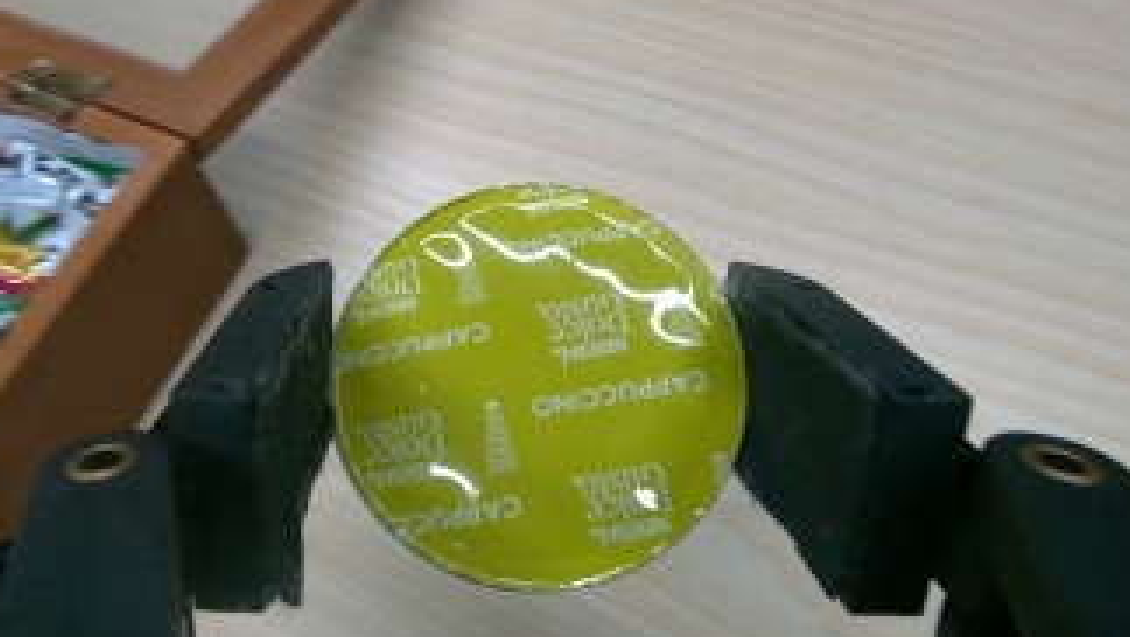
Suppose someone exchanges the positions of the hinge and the lid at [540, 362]; where would the lid sit relative to the hinge in the photo, right or left?
Left.
Would the hinge be on the right or left hand side of a person facing the camera head-on?
Right.
